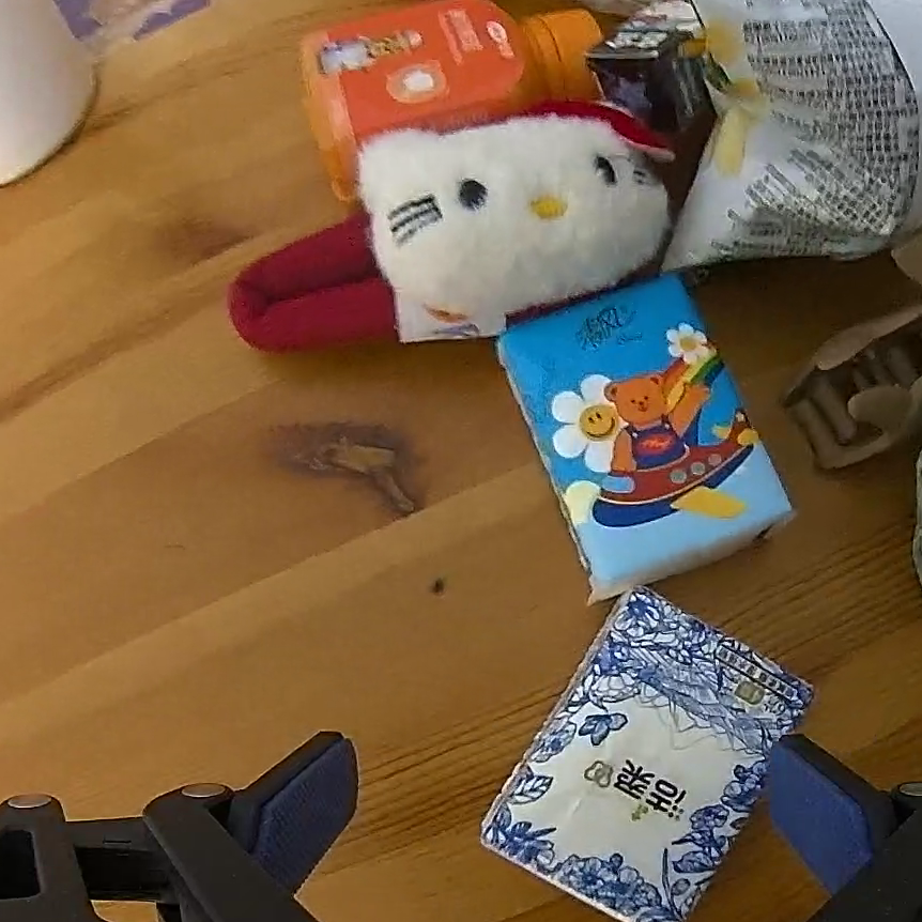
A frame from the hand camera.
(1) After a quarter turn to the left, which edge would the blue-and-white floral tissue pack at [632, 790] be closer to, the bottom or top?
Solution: Top
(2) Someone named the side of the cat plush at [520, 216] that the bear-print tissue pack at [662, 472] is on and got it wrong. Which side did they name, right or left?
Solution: Left
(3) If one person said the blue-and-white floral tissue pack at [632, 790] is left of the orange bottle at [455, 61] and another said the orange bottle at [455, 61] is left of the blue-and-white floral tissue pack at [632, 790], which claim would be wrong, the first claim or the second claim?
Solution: The first claim
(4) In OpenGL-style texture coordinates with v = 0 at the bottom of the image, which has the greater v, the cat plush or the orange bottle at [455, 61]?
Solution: The orange bottle
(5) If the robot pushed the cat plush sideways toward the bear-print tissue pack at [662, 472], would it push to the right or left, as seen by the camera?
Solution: Right
